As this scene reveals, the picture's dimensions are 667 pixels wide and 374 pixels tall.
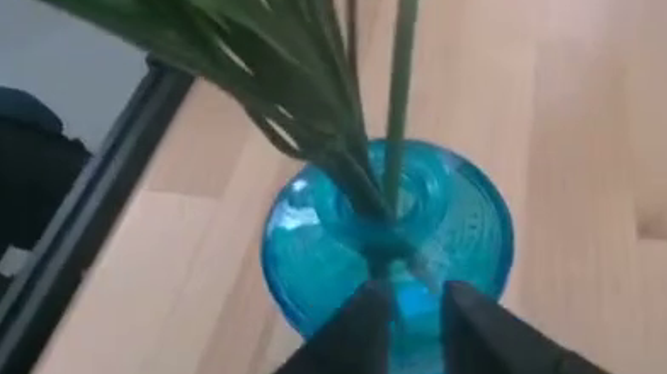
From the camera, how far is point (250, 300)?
0.23 m

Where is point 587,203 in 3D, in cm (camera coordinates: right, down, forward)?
(11.2, 0.7, 23.5)

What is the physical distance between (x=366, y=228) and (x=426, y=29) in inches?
9.00

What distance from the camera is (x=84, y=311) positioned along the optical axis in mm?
240

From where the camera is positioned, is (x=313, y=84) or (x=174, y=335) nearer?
(x=313, y=84)

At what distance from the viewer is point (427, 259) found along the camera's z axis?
123mm

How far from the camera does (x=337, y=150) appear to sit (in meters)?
0.10

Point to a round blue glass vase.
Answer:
[334, 262]

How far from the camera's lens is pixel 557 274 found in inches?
8.52

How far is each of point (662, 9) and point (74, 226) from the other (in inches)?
13.18

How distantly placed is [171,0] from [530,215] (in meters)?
0.20

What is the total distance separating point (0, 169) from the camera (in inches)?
24.30

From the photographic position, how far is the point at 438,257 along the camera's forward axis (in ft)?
0.41

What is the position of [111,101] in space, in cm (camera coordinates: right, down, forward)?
(-61.5, -23.7, 158.3)

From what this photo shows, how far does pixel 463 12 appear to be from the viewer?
32.9 cm

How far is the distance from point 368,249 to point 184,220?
0.16 meters

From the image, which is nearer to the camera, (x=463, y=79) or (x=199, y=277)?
(x=199, y=277)

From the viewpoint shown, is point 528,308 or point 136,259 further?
point 136,259
